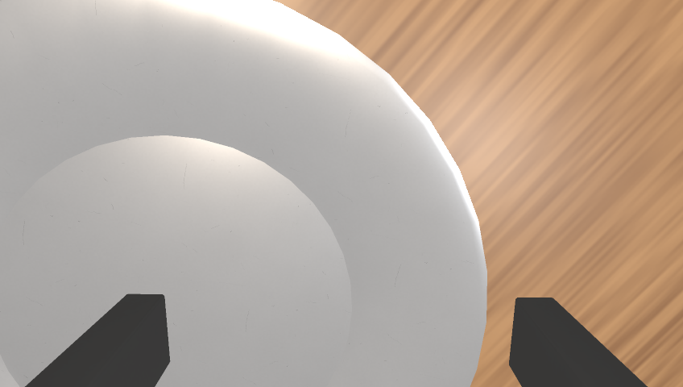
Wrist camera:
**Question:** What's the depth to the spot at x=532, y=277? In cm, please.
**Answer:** About 19.3 centimeters from the camera.

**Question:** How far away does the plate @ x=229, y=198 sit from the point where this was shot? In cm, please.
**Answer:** It's 17.0 centimeters away.

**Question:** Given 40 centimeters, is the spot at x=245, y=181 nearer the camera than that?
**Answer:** Yes

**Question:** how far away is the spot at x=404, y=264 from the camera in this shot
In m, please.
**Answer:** Maybe 0.175 meters.

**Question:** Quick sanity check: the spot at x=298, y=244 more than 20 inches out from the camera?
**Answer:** No

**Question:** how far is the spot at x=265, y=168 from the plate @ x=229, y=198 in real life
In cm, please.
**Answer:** About 1.7 centimeters, straight-line.

